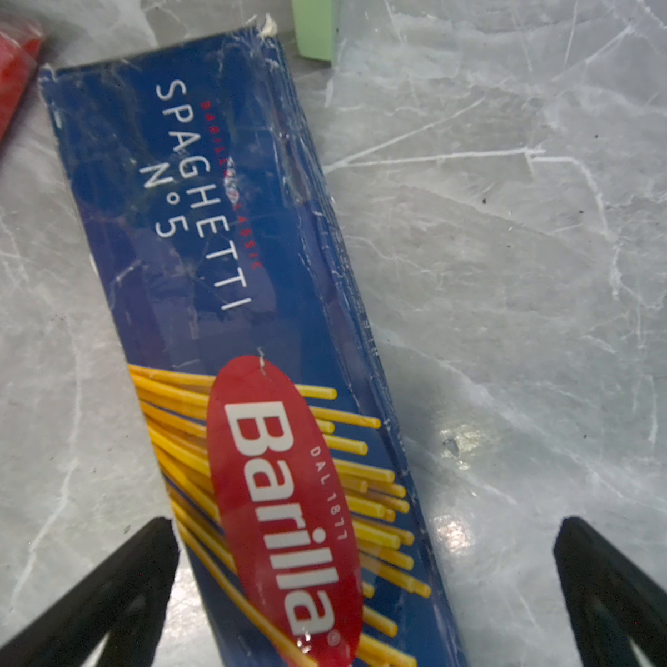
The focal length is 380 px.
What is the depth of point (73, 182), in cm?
10.7
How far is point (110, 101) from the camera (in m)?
0.11
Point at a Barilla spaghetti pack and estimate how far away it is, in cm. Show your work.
Location: (189, 156)
Endpoints: (140, 402), (370, 333)
Size in the image = √((370 − 140)² + (402 − 333)²) = 240 px
True size ≈ 6.9 cm
Depth = focal length × true size ÷ size in the image = 380 × 6.9 ÷ 240 = 10.9 cm
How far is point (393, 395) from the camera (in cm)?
14.9
